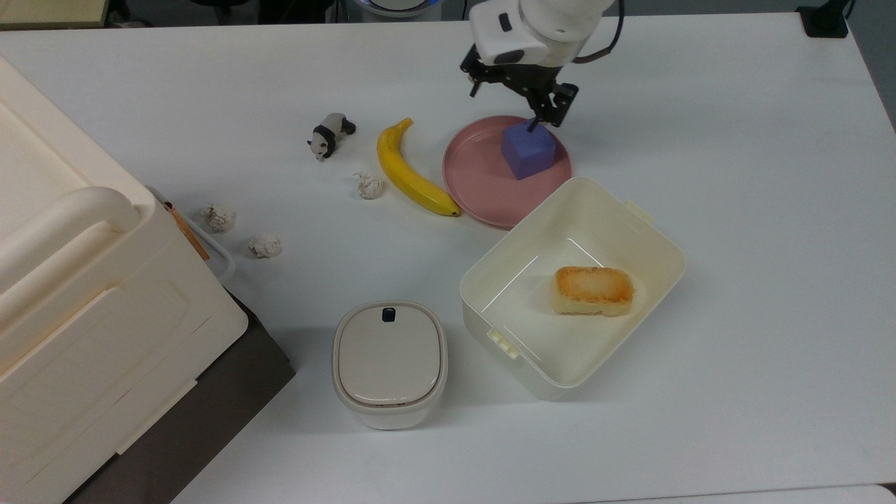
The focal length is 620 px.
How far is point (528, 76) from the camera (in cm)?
71.7
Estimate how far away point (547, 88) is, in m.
0.76
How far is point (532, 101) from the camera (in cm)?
78.2
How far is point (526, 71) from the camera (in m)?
0.71
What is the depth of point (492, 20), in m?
0.65
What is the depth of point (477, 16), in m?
0.66
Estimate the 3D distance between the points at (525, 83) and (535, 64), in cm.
3.6
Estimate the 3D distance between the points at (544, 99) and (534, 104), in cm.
2.3
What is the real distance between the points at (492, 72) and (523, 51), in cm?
13.0
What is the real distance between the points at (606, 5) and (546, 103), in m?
0.22
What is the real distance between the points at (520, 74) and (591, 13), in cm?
13.2
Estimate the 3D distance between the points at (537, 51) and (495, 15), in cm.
5.7
